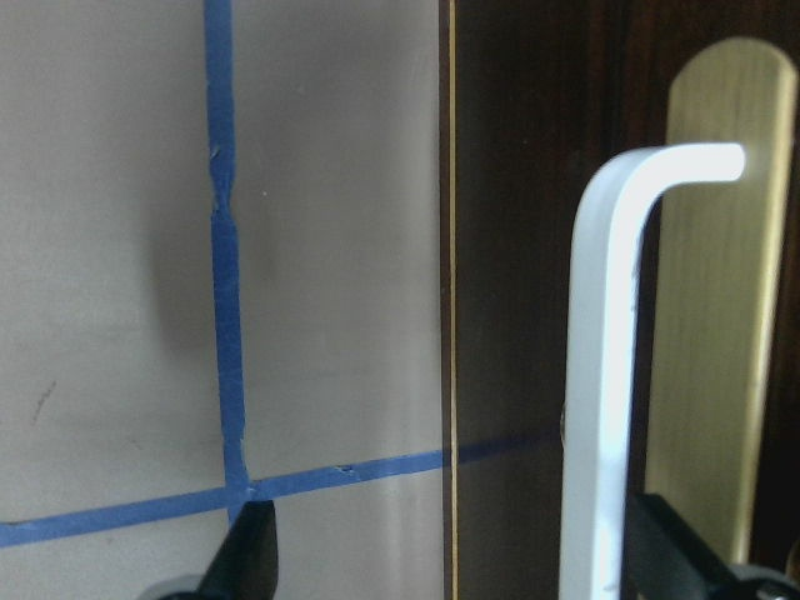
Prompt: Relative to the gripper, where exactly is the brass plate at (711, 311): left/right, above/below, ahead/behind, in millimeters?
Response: Right 54 millimeters; up 59 millimeters; back 29 millimeters

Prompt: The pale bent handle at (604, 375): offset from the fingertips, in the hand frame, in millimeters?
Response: Right 30 millimeters; up 46 millimeters; back 32 millimeters

